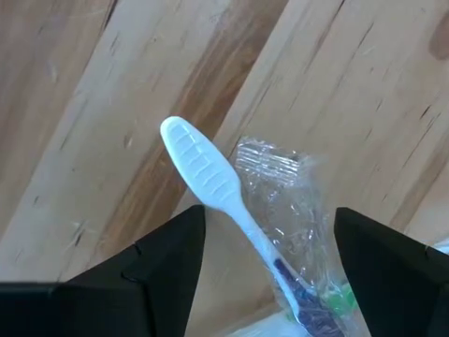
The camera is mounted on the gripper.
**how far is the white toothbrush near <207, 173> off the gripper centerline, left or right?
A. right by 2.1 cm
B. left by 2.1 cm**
B. left by 2.1 cm

